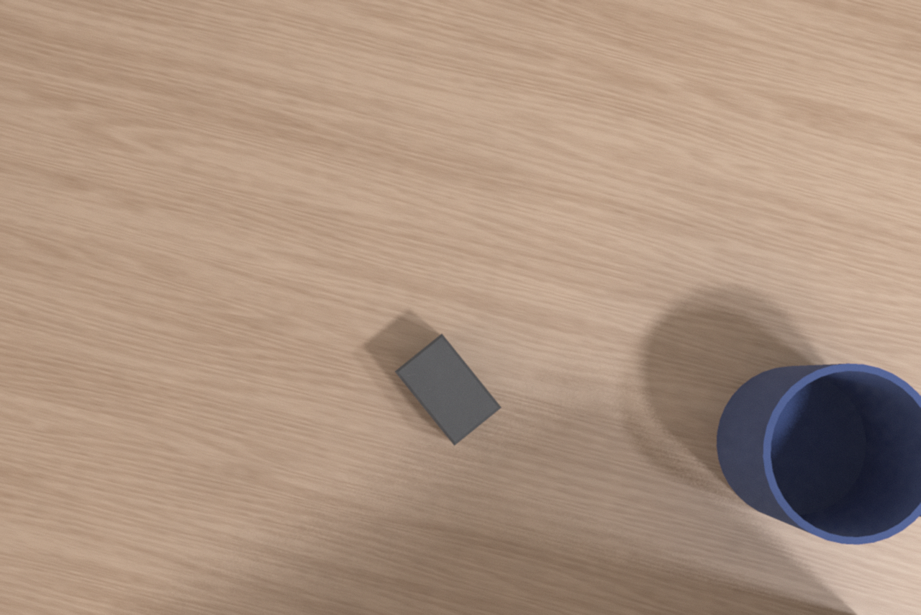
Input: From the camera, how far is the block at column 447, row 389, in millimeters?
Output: 570 millimetres or so.
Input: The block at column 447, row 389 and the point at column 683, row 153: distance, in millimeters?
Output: Somewhere around 162 millimetres.
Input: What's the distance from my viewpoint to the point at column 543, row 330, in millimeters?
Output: Approximately 605 millimetres.
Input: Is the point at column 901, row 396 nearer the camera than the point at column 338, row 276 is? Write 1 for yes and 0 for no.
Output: 1
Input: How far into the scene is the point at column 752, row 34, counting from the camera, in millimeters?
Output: Depth: 614 millimetres.
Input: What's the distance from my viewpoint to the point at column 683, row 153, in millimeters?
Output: 610 millimetres, roughly.
